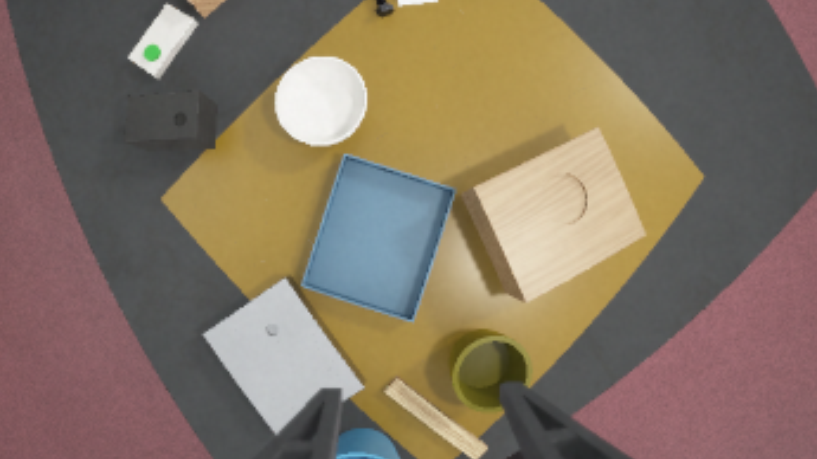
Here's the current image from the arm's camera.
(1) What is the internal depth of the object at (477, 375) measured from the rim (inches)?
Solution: 2 in
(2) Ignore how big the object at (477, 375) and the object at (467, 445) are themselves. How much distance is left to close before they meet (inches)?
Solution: 1 in
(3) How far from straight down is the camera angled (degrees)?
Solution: 3°
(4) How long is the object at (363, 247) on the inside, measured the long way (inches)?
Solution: 5 in
